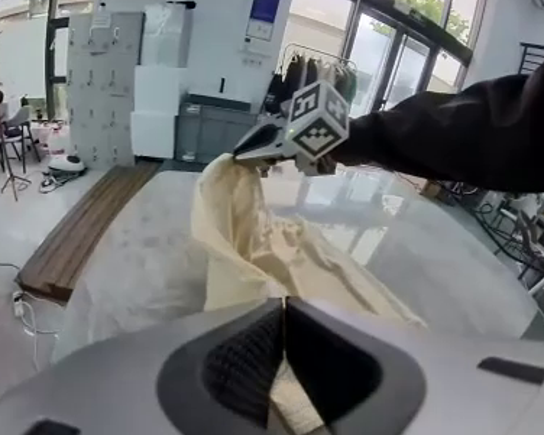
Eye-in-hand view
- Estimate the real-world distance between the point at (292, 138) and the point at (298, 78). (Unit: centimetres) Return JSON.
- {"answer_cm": 253.4}
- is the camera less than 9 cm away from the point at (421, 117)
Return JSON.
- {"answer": false}
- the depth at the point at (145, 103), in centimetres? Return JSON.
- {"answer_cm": 193.0}
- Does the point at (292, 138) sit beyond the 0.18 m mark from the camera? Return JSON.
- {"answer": true}
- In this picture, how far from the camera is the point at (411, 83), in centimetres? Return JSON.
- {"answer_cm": 285.1}
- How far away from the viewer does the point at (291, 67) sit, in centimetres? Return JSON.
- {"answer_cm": 226.1}
